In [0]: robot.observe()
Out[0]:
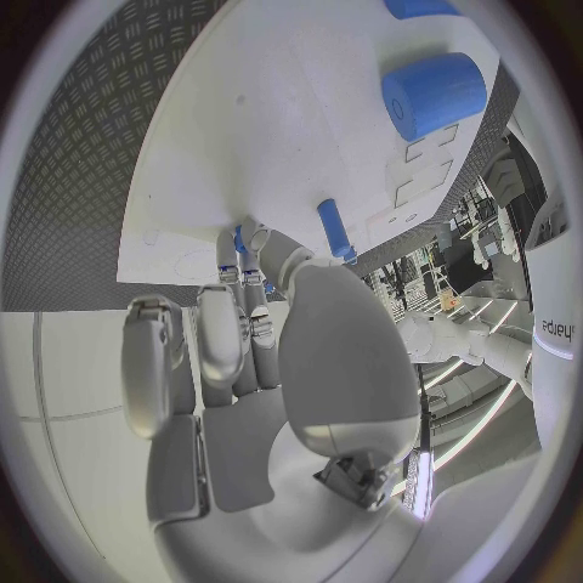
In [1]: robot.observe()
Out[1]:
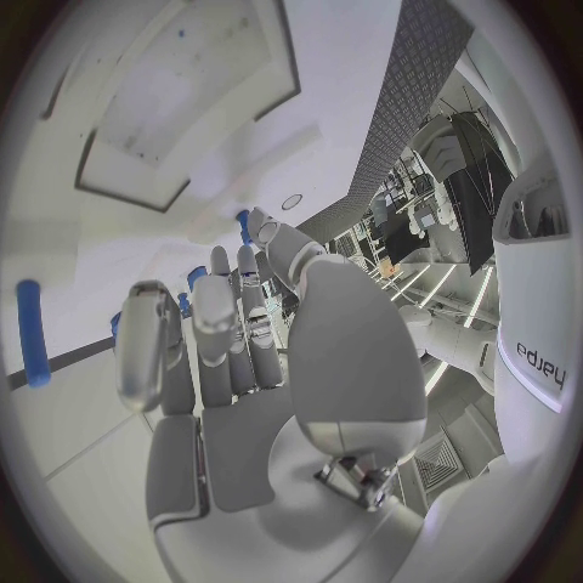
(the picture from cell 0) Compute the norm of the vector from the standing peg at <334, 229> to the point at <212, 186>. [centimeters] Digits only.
9.4
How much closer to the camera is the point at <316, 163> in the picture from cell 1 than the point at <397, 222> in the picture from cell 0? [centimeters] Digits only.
10.5
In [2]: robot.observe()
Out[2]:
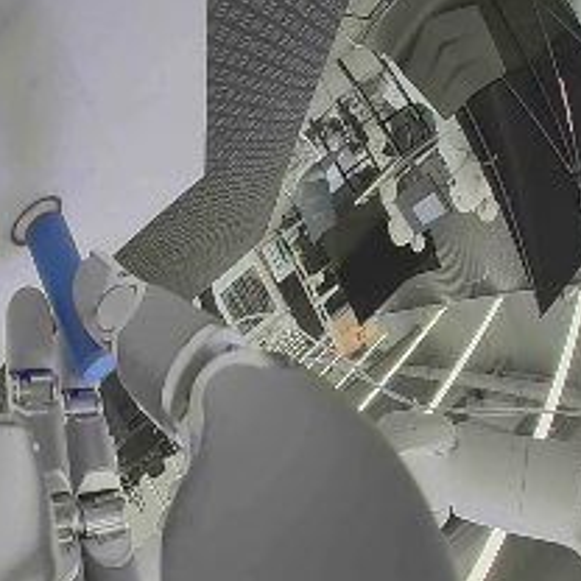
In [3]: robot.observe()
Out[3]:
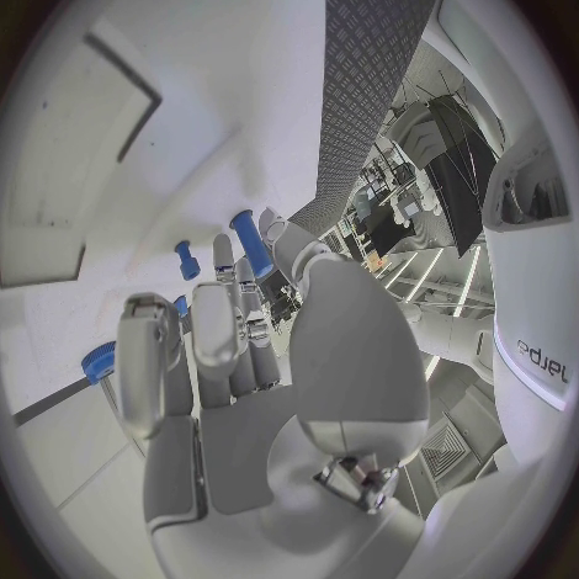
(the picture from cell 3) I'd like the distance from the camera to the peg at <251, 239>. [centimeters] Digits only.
12.3
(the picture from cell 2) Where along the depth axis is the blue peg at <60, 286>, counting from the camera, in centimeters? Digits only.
10.9
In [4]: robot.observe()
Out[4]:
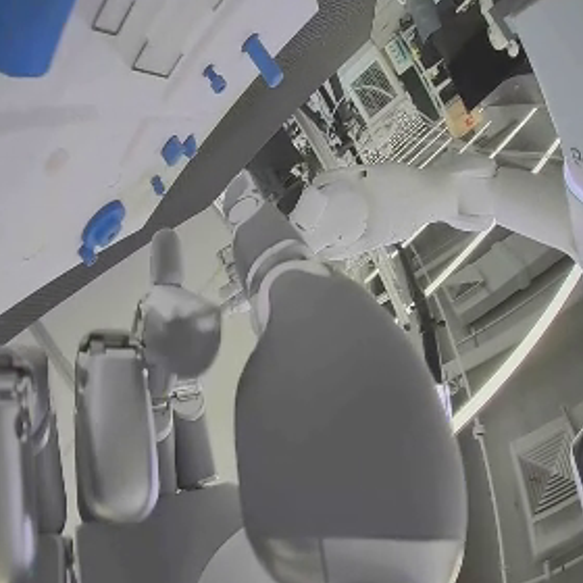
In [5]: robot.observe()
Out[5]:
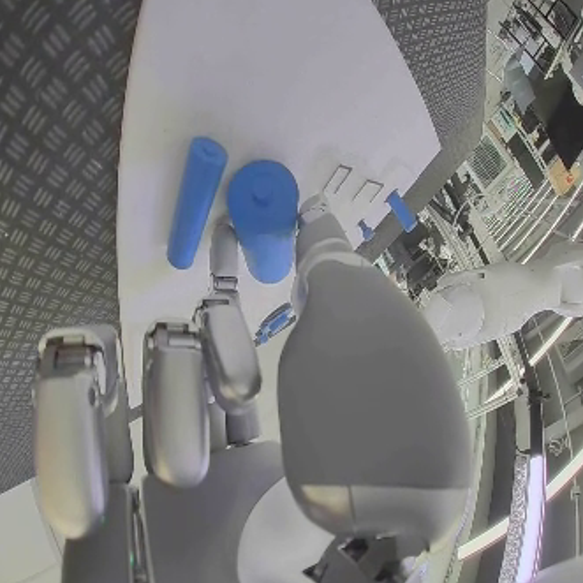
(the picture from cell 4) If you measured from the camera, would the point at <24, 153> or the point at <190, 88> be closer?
point at <24, 153>
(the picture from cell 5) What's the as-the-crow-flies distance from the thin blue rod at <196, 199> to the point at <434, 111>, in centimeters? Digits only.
25.0
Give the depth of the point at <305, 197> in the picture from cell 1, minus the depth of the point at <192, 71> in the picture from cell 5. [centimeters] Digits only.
10.2
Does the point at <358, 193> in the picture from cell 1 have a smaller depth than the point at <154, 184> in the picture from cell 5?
no
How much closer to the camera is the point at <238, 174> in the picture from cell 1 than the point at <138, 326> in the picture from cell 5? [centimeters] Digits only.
6.0
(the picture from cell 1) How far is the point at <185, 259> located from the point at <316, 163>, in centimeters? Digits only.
13.6
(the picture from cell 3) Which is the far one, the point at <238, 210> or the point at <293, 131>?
point at <238, 210>
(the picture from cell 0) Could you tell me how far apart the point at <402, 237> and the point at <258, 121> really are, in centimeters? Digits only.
40.4
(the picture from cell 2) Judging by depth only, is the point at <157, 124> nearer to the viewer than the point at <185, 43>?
no
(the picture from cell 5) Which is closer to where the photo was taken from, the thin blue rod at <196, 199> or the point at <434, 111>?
thin blue rod at <196, 199>
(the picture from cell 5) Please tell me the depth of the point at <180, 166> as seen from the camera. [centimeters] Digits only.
8.4
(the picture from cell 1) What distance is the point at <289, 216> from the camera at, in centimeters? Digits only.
18.6
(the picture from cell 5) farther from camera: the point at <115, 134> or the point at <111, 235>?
point at <111, 235>
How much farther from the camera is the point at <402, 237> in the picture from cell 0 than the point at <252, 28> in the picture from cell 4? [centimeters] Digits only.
11.6
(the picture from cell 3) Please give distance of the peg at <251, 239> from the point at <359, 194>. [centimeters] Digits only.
195.0
